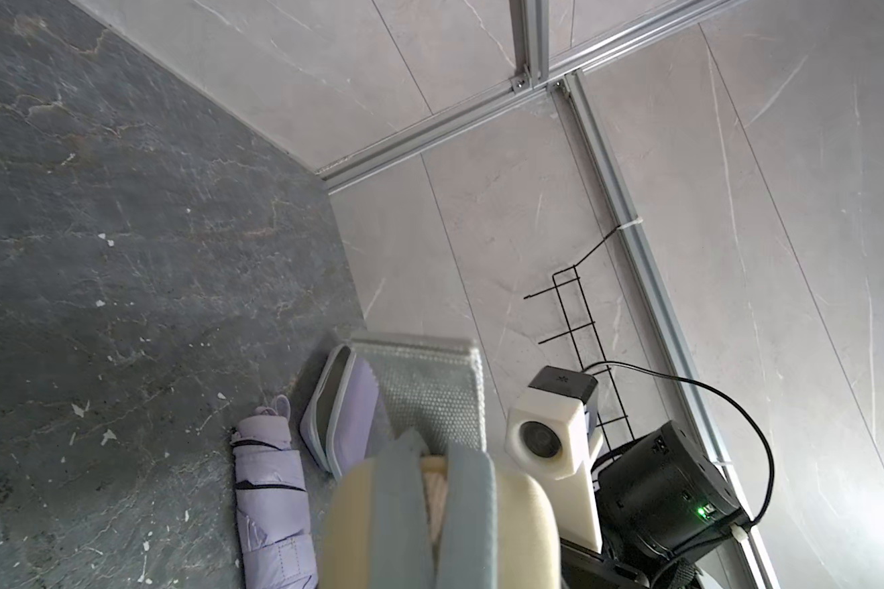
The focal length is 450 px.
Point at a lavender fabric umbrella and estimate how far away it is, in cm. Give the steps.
Location: (274, 522)
Opposite edges: (236, 515), (307, 506)
Apparent size = sqrt((307 - 236)^2 + (515 - 506)^2) = 72 px
Physical size ≈ 5.9 cm
Distance = focal length * physical size / apparent size = 450 * 5.9 / 72 = 36.9 cm
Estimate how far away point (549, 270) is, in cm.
78.4
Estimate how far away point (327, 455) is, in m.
0.50
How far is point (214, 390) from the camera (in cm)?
40.6
